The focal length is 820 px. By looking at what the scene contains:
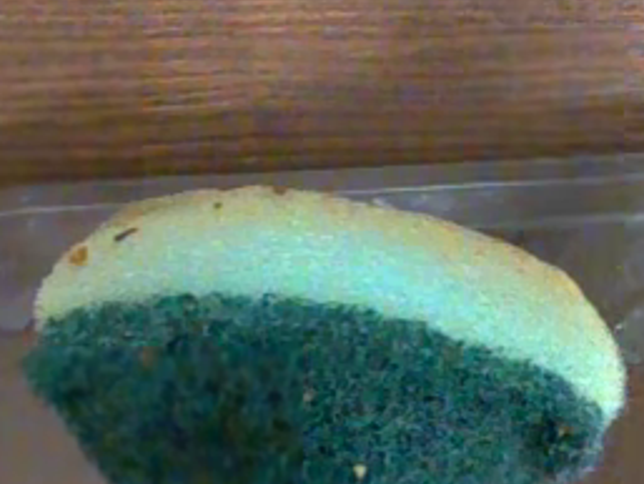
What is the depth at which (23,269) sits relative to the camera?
0.169 meters

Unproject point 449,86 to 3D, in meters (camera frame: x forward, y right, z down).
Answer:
(0.185, 0.028, -0.034)

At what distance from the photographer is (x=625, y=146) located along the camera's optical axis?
19.5cm

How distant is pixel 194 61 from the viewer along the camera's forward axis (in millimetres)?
174

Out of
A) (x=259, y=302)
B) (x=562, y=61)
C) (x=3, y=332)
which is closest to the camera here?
(x=259, y=302)

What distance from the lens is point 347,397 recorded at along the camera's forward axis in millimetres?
78

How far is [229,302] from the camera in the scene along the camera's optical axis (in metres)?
0.077

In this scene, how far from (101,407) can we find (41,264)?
0.317 feet

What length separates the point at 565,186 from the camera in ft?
0.620

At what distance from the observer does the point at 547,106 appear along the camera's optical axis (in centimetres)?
19.0

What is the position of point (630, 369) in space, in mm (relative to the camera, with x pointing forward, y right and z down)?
(201, 76, 32)

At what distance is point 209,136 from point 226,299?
0.103 m

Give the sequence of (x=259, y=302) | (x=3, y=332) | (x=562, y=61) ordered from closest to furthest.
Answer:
(x=259, y=302) → (x=3, y=332) → (x=562, y=61)

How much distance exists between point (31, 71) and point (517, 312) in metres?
0.122

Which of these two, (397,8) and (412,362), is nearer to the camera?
(412,362)

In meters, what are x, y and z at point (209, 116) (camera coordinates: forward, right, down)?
(0.175, -0.024, -0.026)

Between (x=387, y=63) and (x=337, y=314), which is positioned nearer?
(x=337, y=314)

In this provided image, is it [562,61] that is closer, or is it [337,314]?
[337,314]

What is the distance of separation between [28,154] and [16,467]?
6.8 centimetres

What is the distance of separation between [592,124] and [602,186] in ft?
0.049

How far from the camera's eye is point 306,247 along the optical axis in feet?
0.265

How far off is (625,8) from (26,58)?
13.2cm

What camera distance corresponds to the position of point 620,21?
19.2 centimetres
